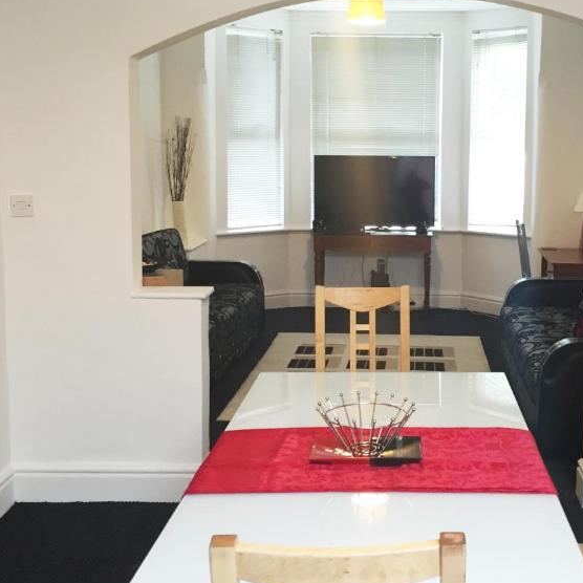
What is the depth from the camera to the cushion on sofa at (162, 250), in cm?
600.8
